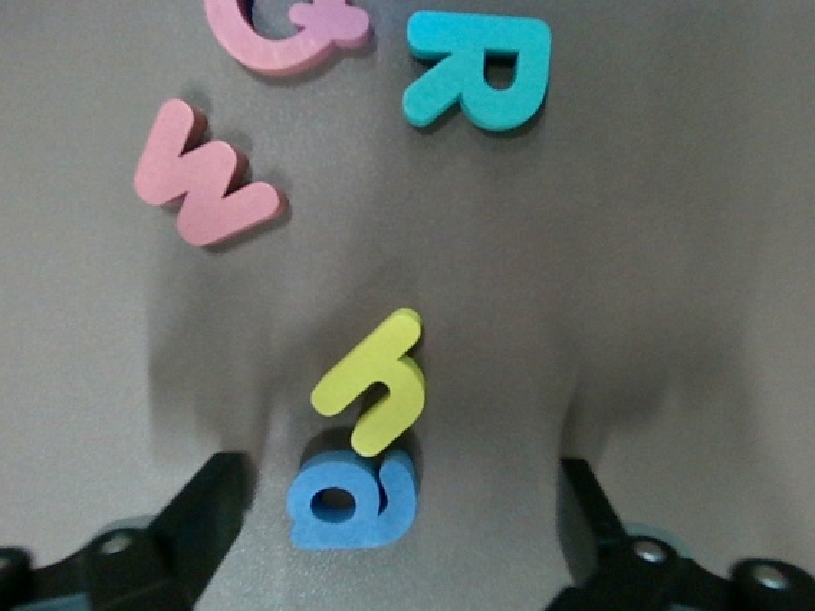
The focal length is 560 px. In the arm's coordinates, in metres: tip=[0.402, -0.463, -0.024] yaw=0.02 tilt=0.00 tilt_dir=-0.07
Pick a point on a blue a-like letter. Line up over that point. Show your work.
Blue a-like letter: pixel (354, 498)
Where the gripper would land: (400, 486)
Offset right in the picture ≈ -0.011 m
Offset up in the picture ≈ 0.005 m, after correcting for the viewing angle (in raw pixels, the point is below the landing spot)
Picture right, in the arm's axes = (cos(yaw), sin(yaw)) = (cos(0.02), sin(0.02)) = (1.000, 0.020)
Picture up, in the arm's axes = (-sin(yaw), cos(yaw)) = (-0.020, 1.000)
Move = offset right · picture right + offset up · picture up = -0.011 · (1.000, 0.020) + 0.005 · (-0.020, 1.000) = (-0.011, 0.005) m
New position = tip + move = (0.402, -0.463) + (-0.011, 0.005) = (0.391, -0.458) m
Distance to move = √((-0.011)² + 0.005²) = 0.012 m
Already lined up (within 0.02 m)? 0.012 < 0.02, so yes
